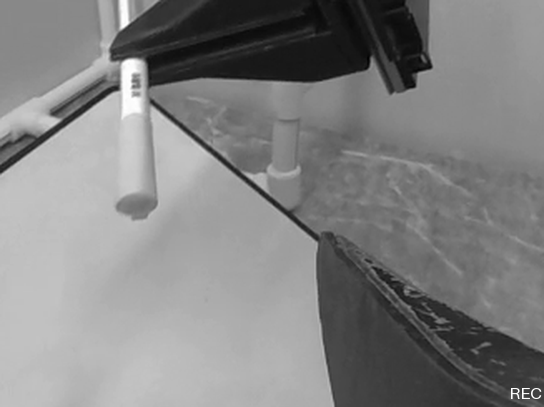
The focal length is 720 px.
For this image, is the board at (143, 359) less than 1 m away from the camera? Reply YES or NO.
YES
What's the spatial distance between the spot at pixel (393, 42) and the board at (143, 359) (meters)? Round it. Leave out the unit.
0.29
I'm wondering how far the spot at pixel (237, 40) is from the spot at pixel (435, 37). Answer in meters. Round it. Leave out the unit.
0.62
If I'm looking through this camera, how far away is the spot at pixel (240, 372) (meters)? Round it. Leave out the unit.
0.49
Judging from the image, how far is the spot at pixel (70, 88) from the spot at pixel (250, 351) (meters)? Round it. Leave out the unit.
0.57
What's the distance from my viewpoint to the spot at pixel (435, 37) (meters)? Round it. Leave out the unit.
0.82
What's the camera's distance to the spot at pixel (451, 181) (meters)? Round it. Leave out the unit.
0.79
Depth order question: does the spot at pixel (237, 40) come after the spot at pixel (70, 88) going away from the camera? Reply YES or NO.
NO
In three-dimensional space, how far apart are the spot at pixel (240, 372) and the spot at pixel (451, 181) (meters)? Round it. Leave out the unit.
0.40
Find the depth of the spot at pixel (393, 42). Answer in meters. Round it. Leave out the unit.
0.24
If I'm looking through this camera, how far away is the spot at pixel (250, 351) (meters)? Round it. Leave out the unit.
0.50
